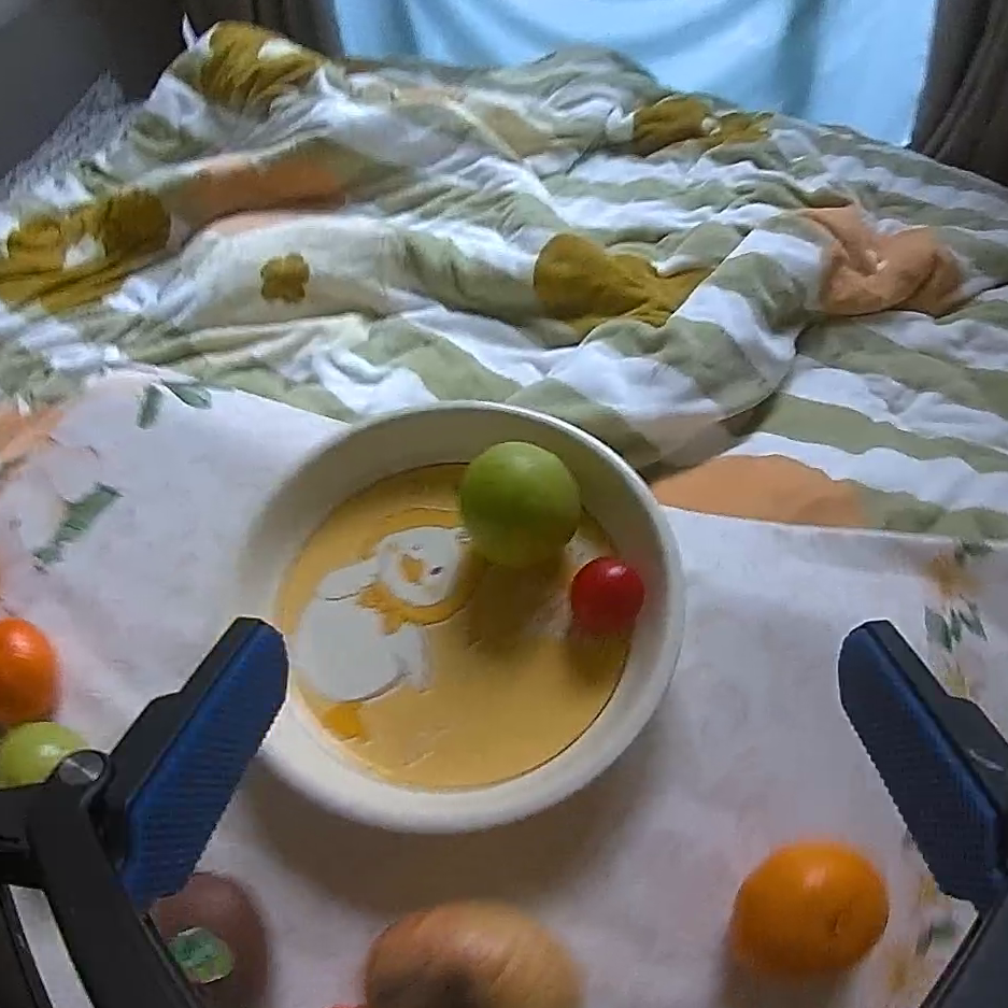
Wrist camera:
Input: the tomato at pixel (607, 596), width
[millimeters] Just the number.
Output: 30
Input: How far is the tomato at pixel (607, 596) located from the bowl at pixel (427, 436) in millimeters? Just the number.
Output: 125
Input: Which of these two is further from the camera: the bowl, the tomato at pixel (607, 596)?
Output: bowl
